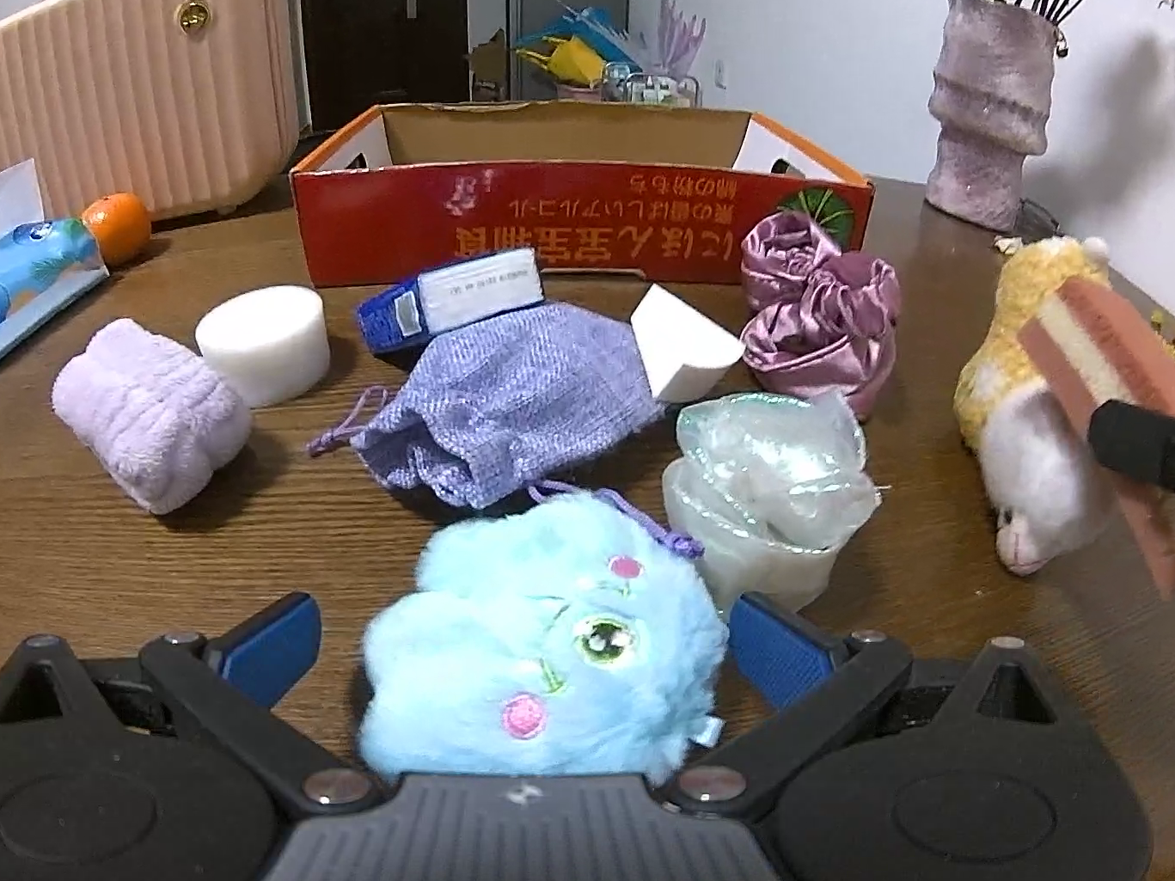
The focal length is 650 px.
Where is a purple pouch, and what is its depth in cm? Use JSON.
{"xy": [509, 400], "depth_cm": 19.4}
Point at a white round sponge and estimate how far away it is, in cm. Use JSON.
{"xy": [265, 338], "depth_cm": 24.8}
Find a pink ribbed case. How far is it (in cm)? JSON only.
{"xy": [150, 82], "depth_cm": 38.0}
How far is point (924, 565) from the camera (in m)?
0.189
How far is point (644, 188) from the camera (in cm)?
31.2
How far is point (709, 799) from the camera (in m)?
0.057
